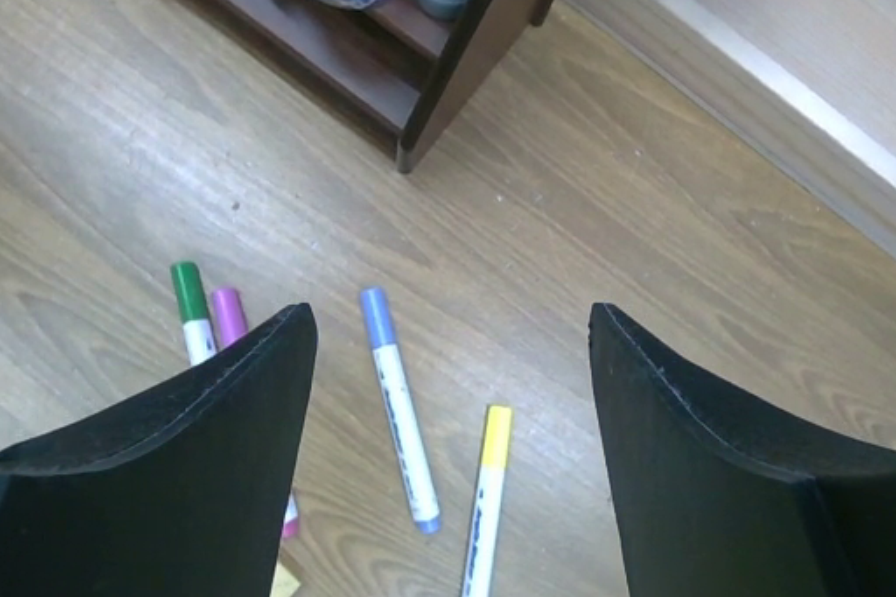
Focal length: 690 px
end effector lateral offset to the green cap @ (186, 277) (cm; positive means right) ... -13.7
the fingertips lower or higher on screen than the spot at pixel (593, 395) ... higher
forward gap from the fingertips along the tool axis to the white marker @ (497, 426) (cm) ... 6.8
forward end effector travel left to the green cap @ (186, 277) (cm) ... 12.1
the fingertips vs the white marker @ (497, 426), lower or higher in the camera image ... higher
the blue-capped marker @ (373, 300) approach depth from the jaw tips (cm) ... 11.9
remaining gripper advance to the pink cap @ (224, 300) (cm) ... 11.2
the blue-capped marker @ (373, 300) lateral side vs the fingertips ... left
